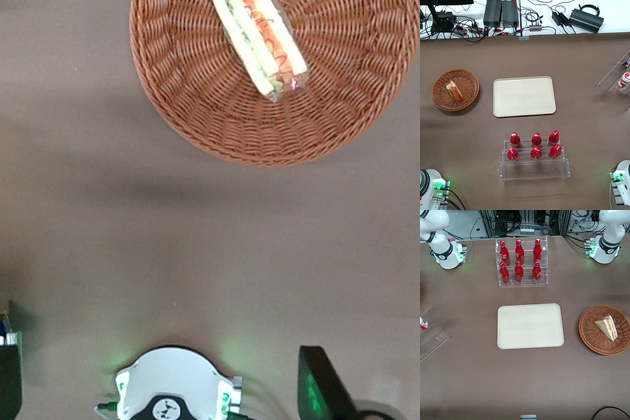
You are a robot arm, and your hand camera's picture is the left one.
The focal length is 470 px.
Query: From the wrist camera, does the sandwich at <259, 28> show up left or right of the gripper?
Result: right
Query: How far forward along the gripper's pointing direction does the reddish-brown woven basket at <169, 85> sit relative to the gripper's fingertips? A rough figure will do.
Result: 15 in
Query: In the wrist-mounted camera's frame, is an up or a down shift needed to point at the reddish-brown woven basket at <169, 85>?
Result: up
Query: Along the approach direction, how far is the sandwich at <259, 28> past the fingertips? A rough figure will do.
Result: 12 in
